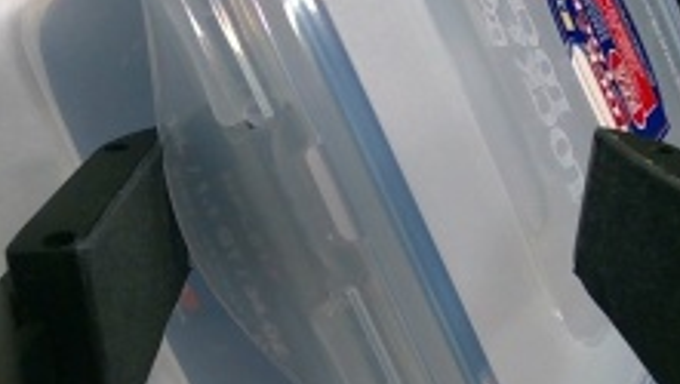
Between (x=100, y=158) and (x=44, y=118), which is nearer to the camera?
(x=100, y=158)

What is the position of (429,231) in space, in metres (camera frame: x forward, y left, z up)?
(0.074, -0.010, -0.004)

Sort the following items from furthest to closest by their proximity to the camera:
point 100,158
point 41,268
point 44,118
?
point 44,118 → point 100,158 → point 41,268

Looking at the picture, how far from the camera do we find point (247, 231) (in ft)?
0.271

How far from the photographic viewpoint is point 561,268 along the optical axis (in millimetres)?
101

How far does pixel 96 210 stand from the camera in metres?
0.073

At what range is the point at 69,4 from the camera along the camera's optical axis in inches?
4.05

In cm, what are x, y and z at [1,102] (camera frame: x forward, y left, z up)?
(11.9, 6.1, 1.6)

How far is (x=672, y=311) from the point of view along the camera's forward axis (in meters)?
0.080

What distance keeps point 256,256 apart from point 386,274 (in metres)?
0.018

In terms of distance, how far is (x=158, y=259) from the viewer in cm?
8.6

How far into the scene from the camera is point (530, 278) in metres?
0.094

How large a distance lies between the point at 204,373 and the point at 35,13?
0.072 metres

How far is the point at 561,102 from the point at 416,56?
4.0 centimetres

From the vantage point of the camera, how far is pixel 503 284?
0.089 metres

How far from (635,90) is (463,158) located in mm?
83

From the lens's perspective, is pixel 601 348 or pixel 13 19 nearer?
pixel 601 348

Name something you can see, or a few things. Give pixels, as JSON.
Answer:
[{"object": "box", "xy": [410, 179]}]
